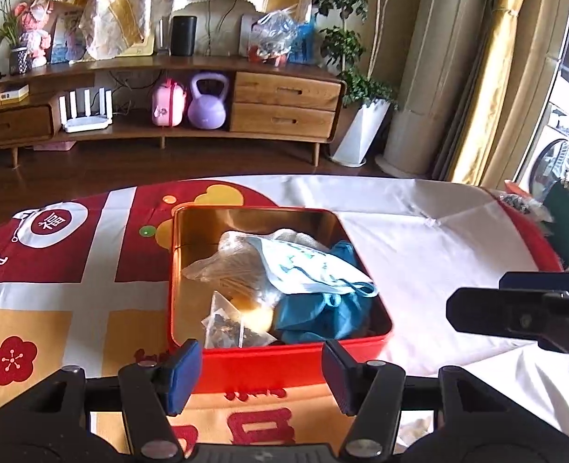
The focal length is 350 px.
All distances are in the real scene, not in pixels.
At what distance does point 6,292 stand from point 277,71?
1427mm

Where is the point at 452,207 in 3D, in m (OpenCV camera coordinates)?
(0.296, -0.046, 0.567)

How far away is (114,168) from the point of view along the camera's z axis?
4.721 ft

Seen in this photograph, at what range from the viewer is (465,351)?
336 millimetres

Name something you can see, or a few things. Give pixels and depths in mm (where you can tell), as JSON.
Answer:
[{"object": "printed face mask", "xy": [303, 265], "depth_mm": 292}, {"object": "tablecloth", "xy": [429, 251], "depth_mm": 480}, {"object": "blue cloth", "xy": [322, 314], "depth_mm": 292}, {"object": "small clear sachet", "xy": [226, 326]}, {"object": "red tin", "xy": [289, 365], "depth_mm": 249}]

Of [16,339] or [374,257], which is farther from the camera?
[374,257]

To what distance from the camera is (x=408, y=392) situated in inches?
3.38

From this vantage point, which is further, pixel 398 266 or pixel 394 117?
pixel 394 117

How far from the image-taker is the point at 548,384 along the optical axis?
302 millimetres

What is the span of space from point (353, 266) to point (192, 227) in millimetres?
175

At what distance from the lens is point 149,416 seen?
0.067 m

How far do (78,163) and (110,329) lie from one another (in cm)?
147.3

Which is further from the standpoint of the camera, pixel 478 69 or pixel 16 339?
pixel 478 69

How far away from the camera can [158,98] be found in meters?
1.401

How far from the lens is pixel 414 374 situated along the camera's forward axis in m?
0.303

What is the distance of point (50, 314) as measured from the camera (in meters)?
0.278

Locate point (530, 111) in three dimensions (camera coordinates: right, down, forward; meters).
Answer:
(1.256, -0.638, 1.376)

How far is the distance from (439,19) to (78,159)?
1899 millimetres
